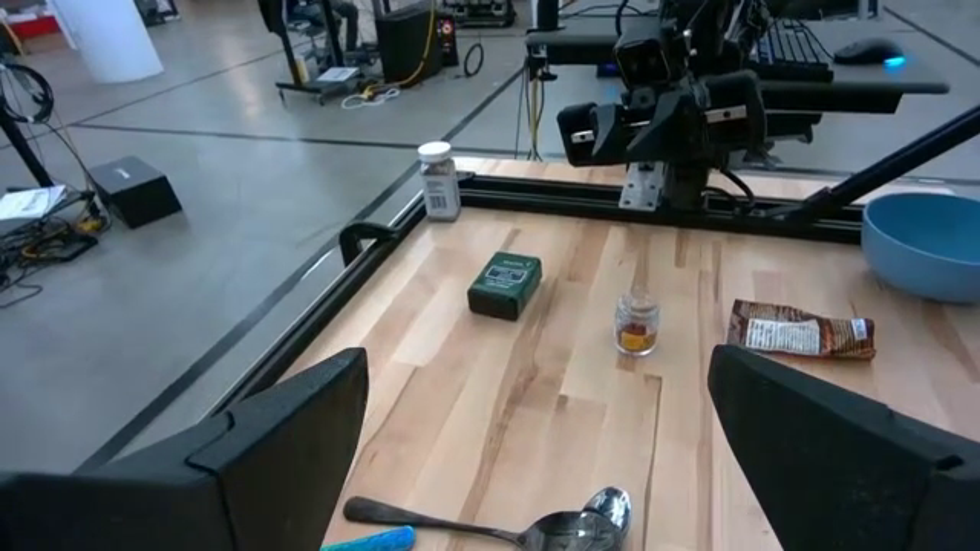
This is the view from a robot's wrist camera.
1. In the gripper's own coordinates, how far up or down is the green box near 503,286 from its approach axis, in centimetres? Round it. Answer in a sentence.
The up/down move of the end effector in its own frame that lines it up with the green box near 503,286 is 14cm down.
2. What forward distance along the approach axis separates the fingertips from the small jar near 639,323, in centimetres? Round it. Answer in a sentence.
Counting only the direction the gripper points, the small jar near 639,323 is ahead of the jaw tips by 32cm.
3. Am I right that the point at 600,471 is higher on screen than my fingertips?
No.
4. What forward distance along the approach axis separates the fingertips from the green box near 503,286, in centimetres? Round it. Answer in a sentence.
Counting only the direction the gripper points, the green box near 503,286 is ahead of the jaw tips by 41cm.
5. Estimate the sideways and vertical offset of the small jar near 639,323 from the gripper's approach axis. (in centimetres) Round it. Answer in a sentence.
The in-plane displacement from the gripper axis to the small jar near 639,323 amounts to 12cm right and 14cm down.
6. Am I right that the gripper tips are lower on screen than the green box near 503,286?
Yes.
